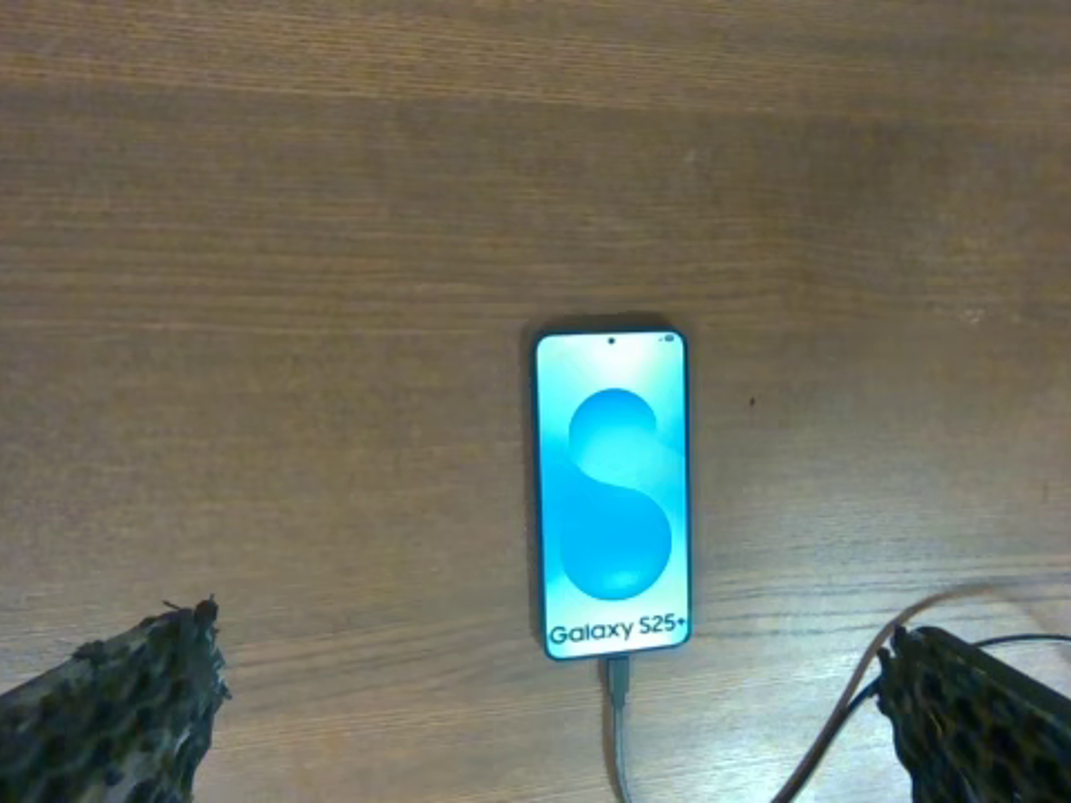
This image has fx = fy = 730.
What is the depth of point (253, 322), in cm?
31.5
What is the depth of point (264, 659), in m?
0.33
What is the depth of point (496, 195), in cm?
33.4
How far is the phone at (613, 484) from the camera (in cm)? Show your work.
Real size ~ 15.5 cm
Opposite edges: (609, 334), (618, 652)
Size in pixels = sqrt((618 - 609)**2 + (652 - 334)**2) = 318 px
Depth = focal length * real size / size in pixels = 730 * 15.5 / 318 = 35.6 cm
